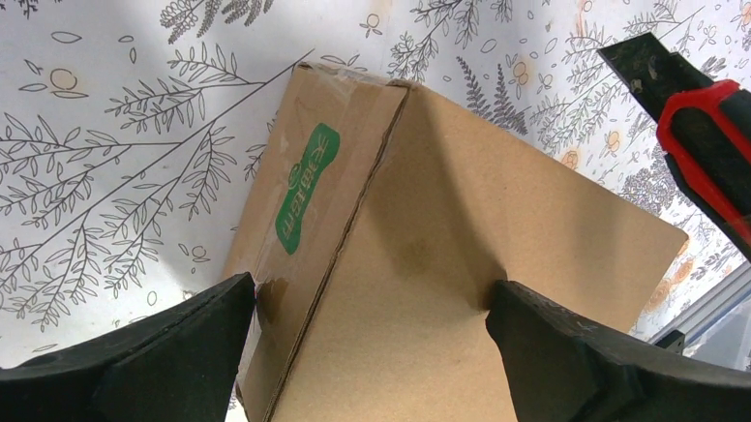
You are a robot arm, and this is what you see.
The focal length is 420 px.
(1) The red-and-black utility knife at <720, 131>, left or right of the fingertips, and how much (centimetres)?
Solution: right by 11
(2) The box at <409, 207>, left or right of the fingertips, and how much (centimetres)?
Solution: right by 1
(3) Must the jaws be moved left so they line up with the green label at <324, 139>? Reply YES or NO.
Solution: YES
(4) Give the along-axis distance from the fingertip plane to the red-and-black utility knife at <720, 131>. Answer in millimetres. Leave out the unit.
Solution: 25
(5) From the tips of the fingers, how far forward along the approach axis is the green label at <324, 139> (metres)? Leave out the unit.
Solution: 0.03
